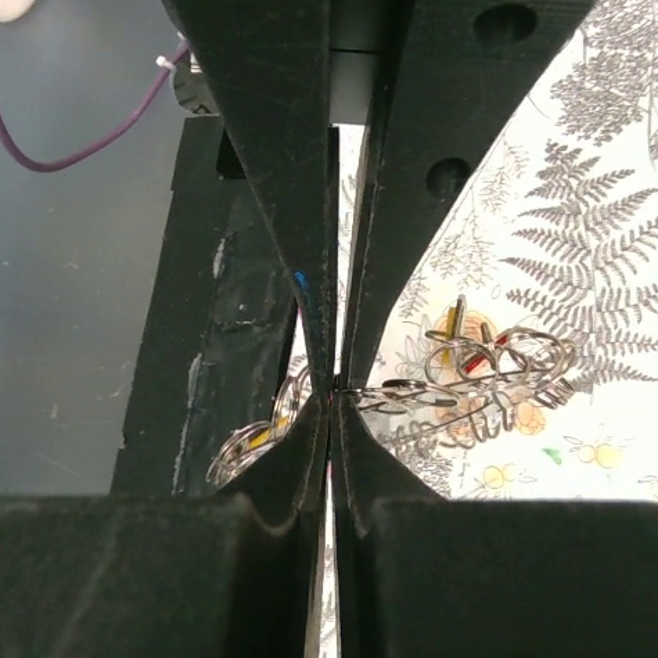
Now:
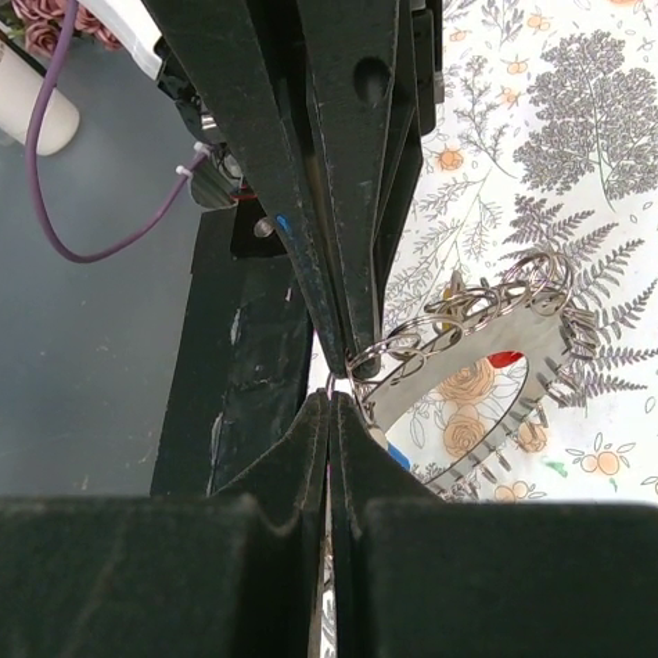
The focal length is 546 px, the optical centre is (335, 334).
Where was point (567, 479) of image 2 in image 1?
[561, 468]
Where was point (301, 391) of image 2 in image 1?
[287, 338]
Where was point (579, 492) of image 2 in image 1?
[574, 484]
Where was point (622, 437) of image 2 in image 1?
[625, 430]
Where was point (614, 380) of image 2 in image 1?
[626, 368]
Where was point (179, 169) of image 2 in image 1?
[160, 61]
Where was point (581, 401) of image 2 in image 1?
[587, 386]
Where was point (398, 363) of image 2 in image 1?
moved
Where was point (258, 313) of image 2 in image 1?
[244, 246]
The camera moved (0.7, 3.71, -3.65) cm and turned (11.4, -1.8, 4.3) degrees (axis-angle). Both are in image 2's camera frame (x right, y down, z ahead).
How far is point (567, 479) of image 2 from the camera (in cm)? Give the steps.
Match in image 1: (561, 468)
Lens distortion: small
Without the rotation = (561, 468) rotated by (-11.4, 1.8, -4.3) degrees = (613, 573)
Shift in y = 573 - 479 = 94 px
Pixels from centre = 573 - 334 = 239 px
Depth = (focal length * move down - pixels from centre * move ahead) / shift = (546 * 3.71 - 239 * (-3.65)) / 94 = (2025.66 - (-872.35)) / 94 = 2898.01 / 94 = 30.8 cm
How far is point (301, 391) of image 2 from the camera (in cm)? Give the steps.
Match in image 1: (287, 338)
Lens distortion: small
Without the rotation = (287, 338) rotated by (-11.4, 1.8, -4.3) degrees = (308, 451)
Shift in y = 451 - 391 = 60 px
Pixels from centre = 451 - 334 = 117 px
Depth = (focal length * move down - pixels from centre * move ahead) / shift = (546 * 3.71 - 117 * (-3.65)) / 60 = (2025.66 - (-427.05)) / 60 = 2452.71 / 60 = 40.9 cm
